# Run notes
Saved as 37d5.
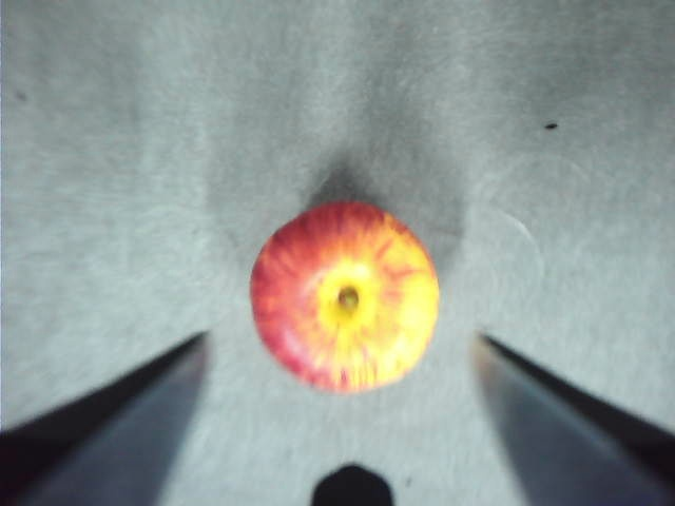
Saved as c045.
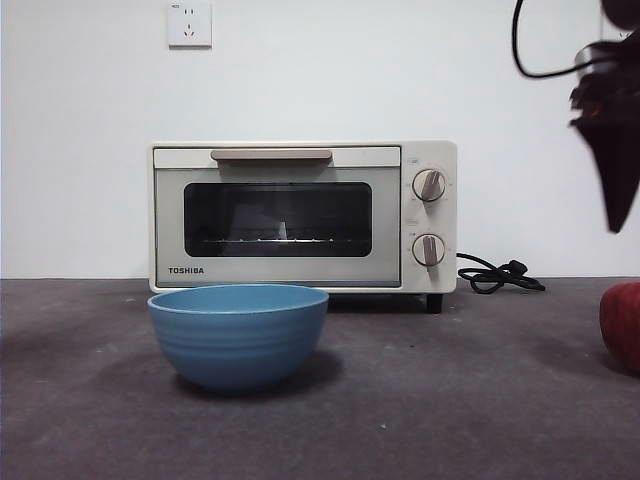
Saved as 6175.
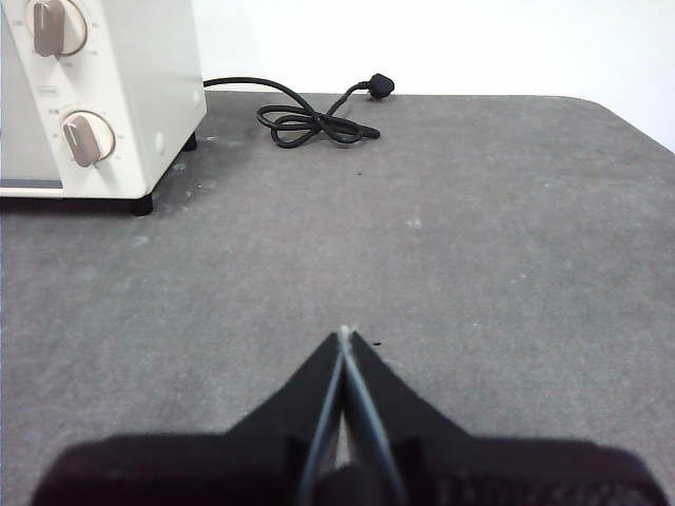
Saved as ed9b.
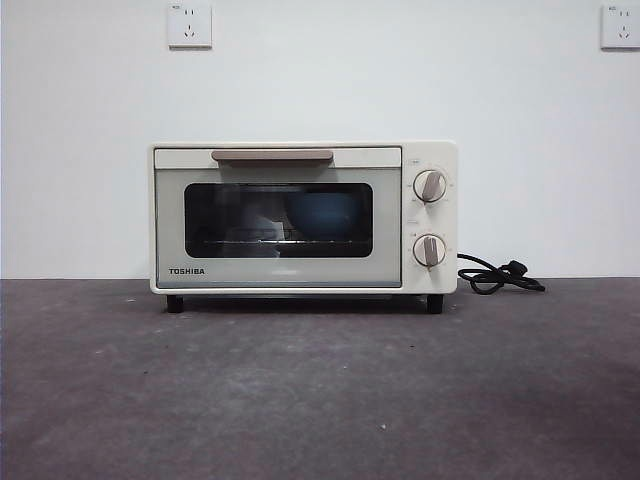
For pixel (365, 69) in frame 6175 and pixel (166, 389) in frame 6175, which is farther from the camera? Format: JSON {"answer": "pixel (365, 69) in frame 6175"}
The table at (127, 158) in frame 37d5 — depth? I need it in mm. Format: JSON {"answer_mm": 230}
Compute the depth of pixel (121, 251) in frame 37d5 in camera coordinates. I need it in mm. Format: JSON {"answer_mm": 239}
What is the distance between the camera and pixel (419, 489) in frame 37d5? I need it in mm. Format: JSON {"answer_mm": 249}
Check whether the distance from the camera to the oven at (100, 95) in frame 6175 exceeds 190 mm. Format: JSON {"answer": true}
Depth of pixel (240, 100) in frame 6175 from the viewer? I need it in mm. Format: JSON {"answer_mm": 680}
